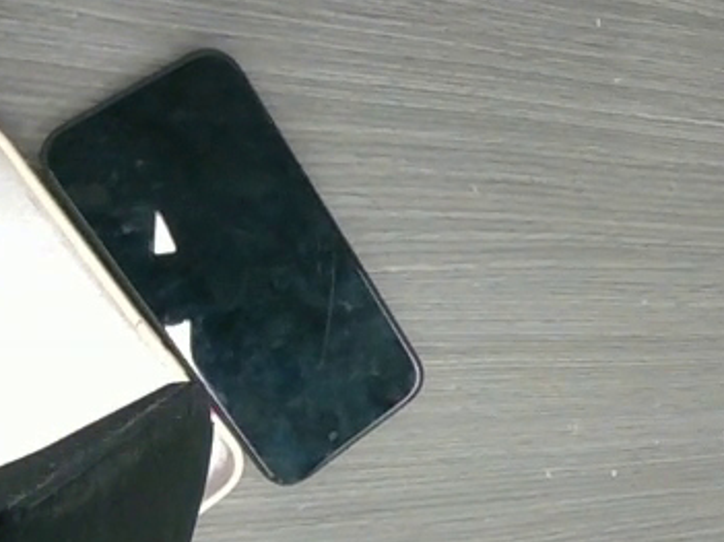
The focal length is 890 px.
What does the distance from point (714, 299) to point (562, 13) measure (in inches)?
5.88

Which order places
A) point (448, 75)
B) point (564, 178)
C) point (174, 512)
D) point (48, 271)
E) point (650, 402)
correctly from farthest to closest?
1. point (650, 402)
2. point (564, 178)
3. point (448, 75)
4. point (48, 271)
5. point (174, 512)

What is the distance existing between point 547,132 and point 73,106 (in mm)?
175

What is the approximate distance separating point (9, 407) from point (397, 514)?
149 mm

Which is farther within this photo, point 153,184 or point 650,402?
point 650,402

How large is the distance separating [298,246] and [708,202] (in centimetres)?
18.9

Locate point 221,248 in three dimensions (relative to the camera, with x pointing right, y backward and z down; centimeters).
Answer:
(-4.7, -31.5, -0.8)

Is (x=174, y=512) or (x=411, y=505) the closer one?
(x=174, y=512)

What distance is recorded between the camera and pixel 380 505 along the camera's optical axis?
0.356m

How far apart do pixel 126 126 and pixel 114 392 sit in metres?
0.089

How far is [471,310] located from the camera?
35.5 cm

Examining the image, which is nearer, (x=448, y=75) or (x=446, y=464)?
(x=448, y=75)

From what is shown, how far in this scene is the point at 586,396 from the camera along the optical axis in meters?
0.379

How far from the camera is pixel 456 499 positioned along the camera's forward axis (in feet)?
1.201

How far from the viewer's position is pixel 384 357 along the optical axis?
0.340m

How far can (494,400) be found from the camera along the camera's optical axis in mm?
365

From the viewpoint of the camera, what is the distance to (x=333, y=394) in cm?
33.5

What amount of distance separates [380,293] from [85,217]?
0.106 m

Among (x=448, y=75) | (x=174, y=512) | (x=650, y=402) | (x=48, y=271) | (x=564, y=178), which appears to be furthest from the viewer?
(x=650, y=402)

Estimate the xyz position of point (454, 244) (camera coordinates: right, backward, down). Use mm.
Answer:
(37, -349, -10)

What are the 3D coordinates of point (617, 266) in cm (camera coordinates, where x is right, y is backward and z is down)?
(11.1, -37.4, -0.2)

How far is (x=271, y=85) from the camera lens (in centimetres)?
31.8

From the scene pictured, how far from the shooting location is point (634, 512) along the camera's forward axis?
397 mm
